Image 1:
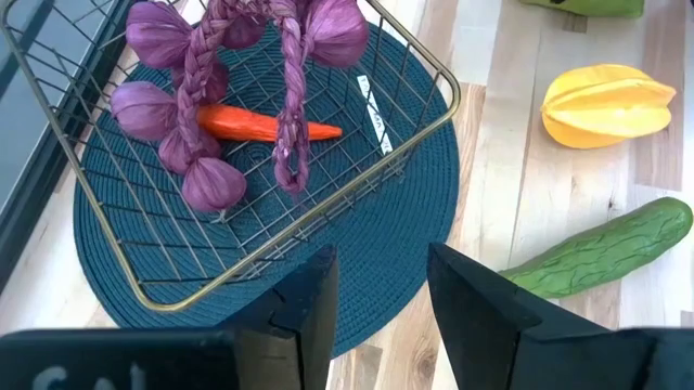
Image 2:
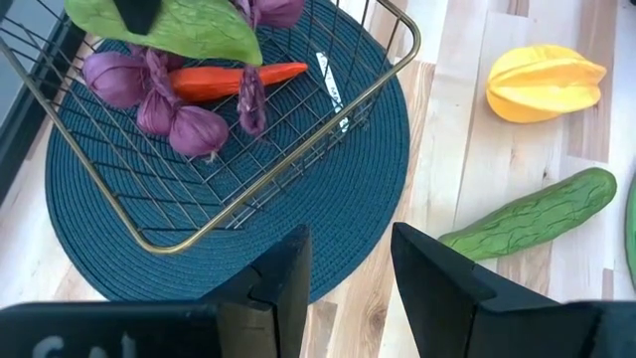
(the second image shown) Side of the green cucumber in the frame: right.
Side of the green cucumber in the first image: right.
